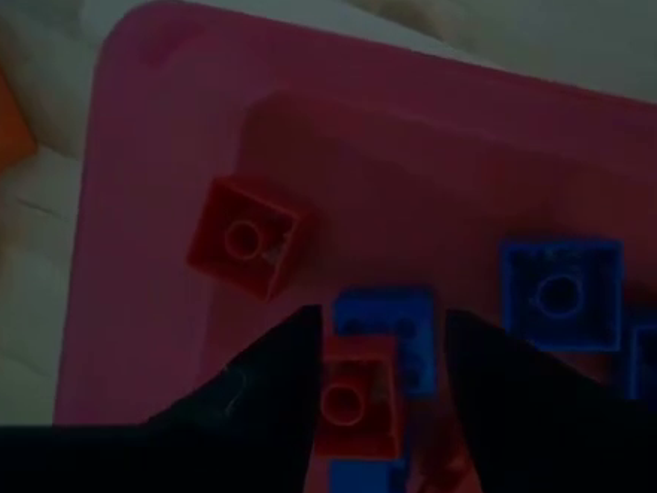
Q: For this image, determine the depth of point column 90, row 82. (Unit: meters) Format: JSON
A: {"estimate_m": 0.190}
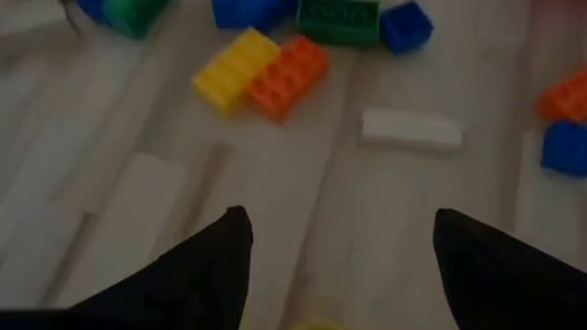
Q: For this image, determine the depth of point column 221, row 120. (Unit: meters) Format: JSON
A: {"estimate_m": 0.312}
